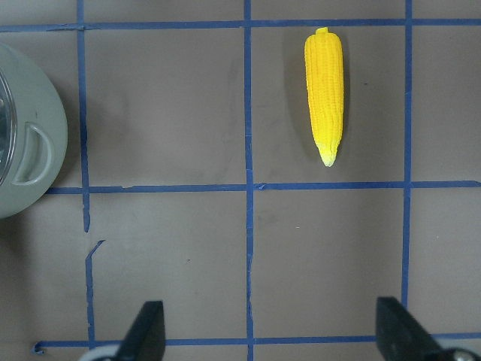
Suppose the lid is moved to where the corn now sits. Which way does it go in the image, left or right?
Right.
If I exchange the positions of the lid and the corn, which way does the corn travel in this photo, left or right?
Left.
